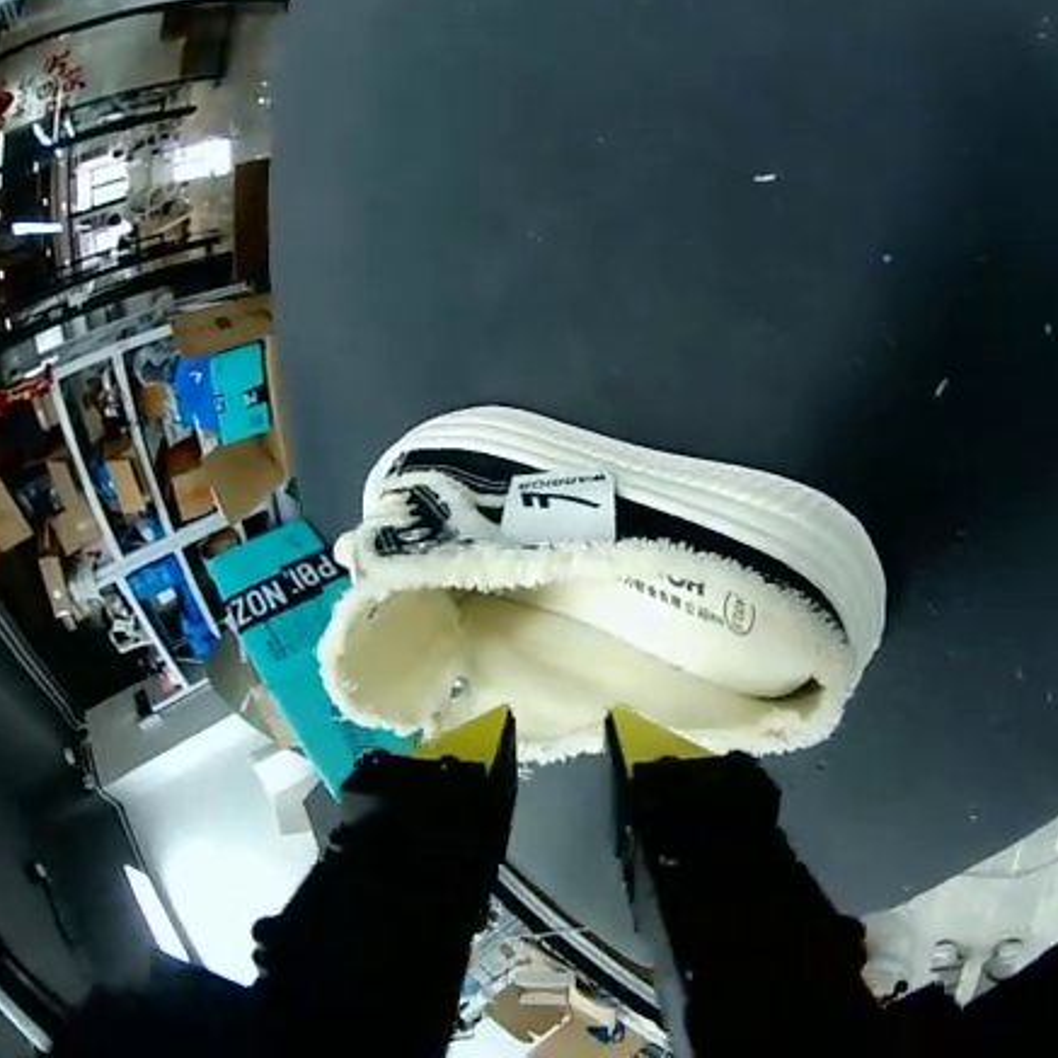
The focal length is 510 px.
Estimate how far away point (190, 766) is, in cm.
281.7
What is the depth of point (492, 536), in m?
0.148
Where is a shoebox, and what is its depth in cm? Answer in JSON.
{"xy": [279, 584], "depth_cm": 50.4}
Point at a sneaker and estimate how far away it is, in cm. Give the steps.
Position in the image: (623, 623)
Edge pixels: (576, 753), (638, 447)
Size in the image = √((638 − 576)² + (753 − 447)²) = 312 px
Real size ≈ 11.1 cm
Distance = focal length × real size / size in the image = 510 × 11.1 / 312 = 18.1 cm
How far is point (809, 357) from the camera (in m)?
0.128
